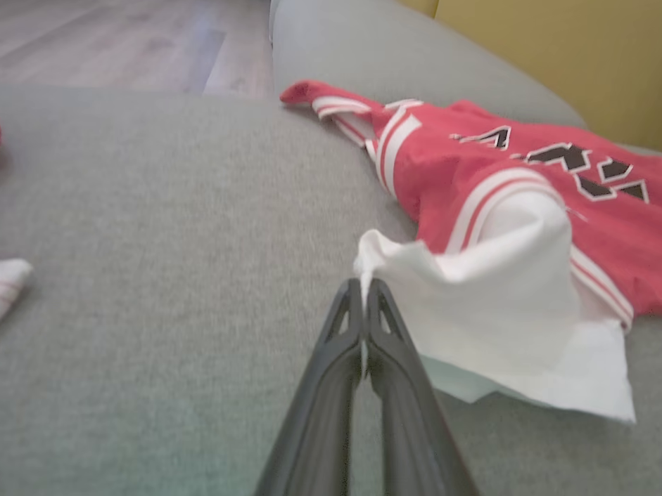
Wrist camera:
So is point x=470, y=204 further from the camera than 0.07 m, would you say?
yes

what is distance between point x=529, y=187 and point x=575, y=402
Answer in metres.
0.080 m

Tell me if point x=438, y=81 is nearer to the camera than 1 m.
yes

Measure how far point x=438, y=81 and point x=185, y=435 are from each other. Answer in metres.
0.606 m

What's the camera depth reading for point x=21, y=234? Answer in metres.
0.156 m

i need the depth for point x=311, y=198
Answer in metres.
0.200 m

